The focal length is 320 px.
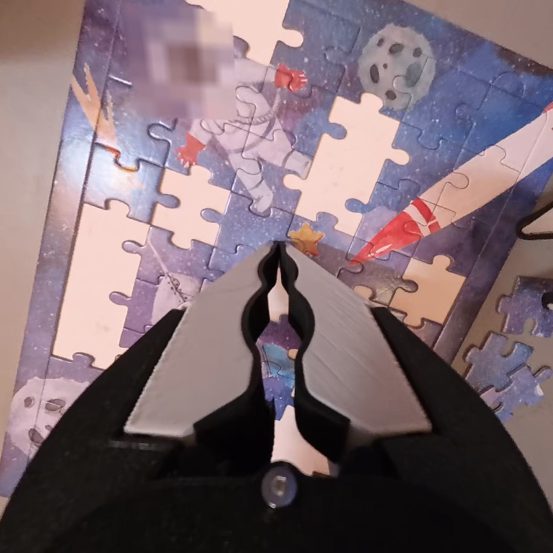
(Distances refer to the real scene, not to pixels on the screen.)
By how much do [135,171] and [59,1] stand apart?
6.9cm

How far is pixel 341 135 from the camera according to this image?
145 millimetres

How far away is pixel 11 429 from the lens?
0.179m

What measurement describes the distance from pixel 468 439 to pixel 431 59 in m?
0.149

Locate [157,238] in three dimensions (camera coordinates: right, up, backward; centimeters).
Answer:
(-5.6, 1.8, -15.5)

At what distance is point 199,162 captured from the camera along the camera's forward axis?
0.147 meters

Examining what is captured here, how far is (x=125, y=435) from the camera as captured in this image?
0.208ft

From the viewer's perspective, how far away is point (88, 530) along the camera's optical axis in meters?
0.047

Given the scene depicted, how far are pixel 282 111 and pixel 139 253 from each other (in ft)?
0.305

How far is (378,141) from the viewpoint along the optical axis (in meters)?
0.146

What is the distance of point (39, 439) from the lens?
0.181 meters

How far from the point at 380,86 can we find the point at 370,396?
0.132 m

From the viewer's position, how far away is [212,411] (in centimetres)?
6.7

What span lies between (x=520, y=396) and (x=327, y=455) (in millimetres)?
161

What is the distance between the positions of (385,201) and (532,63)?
0.084 m

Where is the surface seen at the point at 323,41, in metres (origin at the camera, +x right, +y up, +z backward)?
(0.020, 0.099, -0.136)

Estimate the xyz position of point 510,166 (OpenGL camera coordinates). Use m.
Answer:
(0.109, 0.051, -0.148)

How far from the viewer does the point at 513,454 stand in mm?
59
